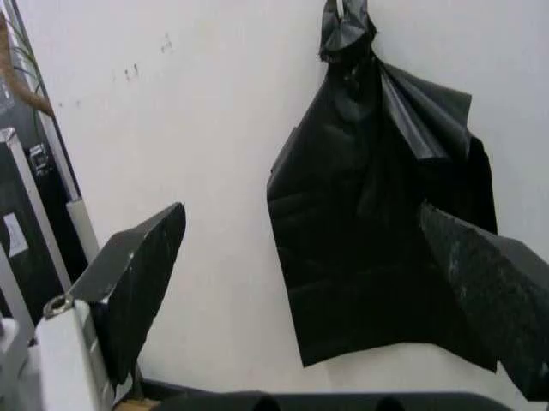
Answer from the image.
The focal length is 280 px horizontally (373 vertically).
How far apart are pixel (352, 208) and pixel (452, 315) in real space, point to point (millimeters)? About 182 mm
Find the real distance, not the image one, between pixel (229, 134) and pixel (537, 41). In millimeters, please. About 435 mm
Tell me the distance from the viewpoint to pixel (262, 29). In millimeters, please. About 443 mm
distance camera pixel (352, 208)
In millimeters, please. About 411 mm
How far from the camera would you say pixel (228, 131) is (millimeters)? About 517 mm
Work out whether pixel (229, 134) or pixel (537, 41) is the more distant one. Pixel (229, 134)
Camera distance of pixel (452, 315) (millimeters)? About 396 mm
the depth at pixel (255, 240) (millimeters)? About 555 mm
